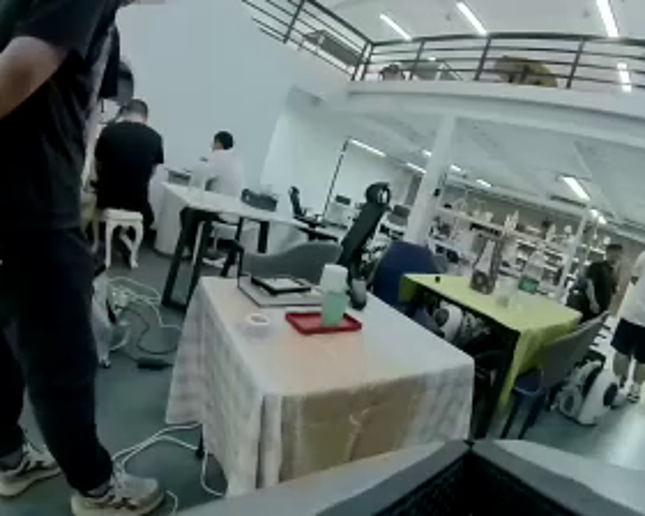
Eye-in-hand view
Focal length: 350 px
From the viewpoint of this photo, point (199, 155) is 341.5 cm away.
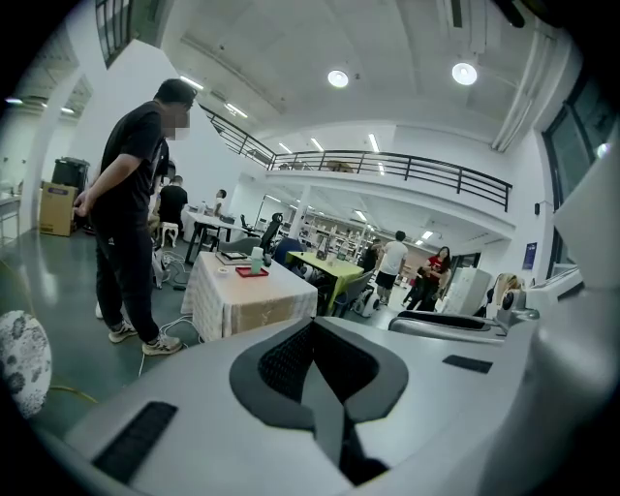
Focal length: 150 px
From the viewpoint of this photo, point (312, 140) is 482.9 cm away.
